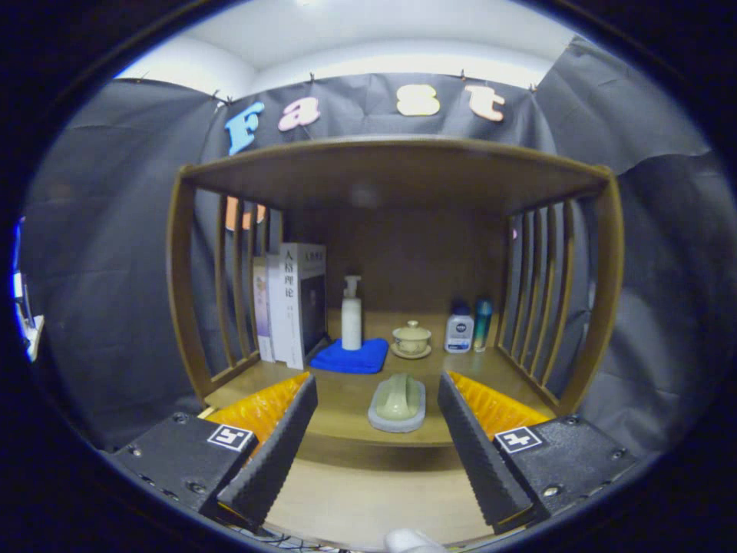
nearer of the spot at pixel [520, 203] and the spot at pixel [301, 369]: The spot at pixel [520, 203].
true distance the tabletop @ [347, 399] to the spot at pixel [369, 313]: 26.8 centimeters.
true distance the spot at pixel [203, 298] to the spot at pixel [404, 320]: 100.8 centimeters.
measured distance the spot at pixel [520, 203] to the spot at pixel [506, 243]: 15.0 centimeters.
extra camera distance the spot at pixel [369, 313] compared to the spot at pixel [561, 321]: 30.4 centimeters.
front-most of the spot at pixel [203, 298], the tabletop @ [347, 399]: The tabletop @ [347, 399].
